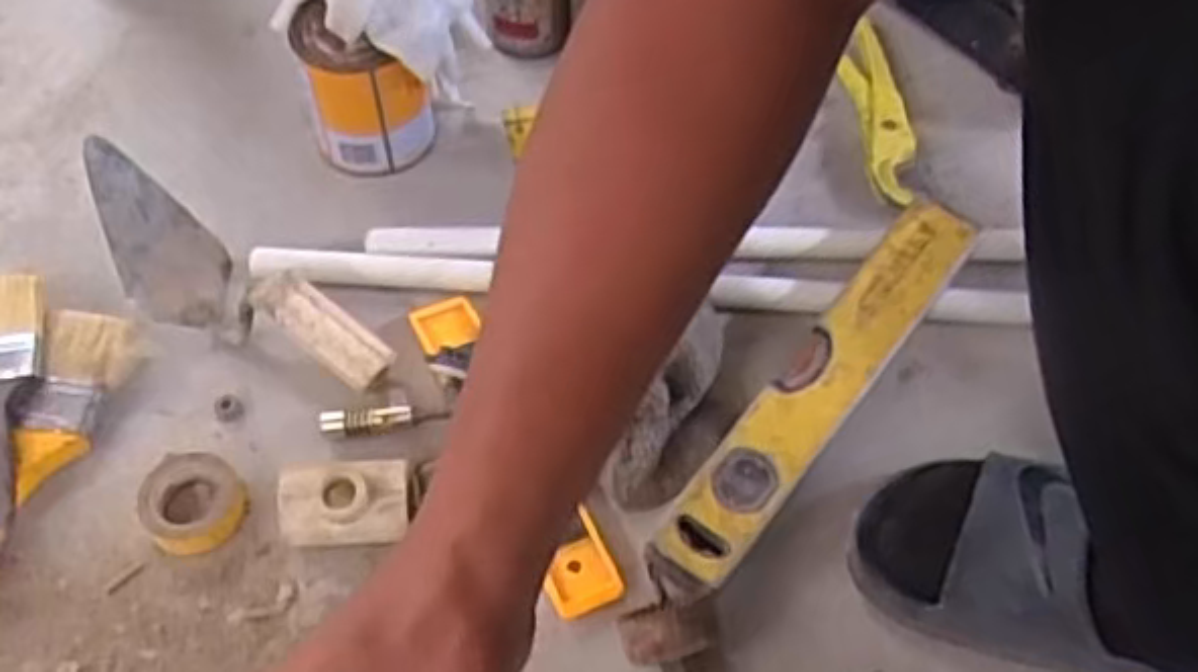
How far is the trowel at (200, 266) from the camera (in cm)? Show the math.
Endpoints: (82, 158), (386, 373)
True span ≈ 22.8 cm
Span in pixels = √((386 - 82)² + (373 - 158)²) = 372 px
Focal length ≈ 1180 px
Depth = focal length · true span / span in pixels = 1180 · 22.8 / 372 = 72.3 cm
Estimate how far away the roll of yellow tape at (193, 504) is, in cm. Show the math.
Endpoints: (136, 501), (248, 501)
True span ≈ 6.3 cm
Span in pixels = 248 - 136 = 112 px
Depth = focal length · true span / span in pixels = 1180 · 6.3 / 112 = 66.4 cm
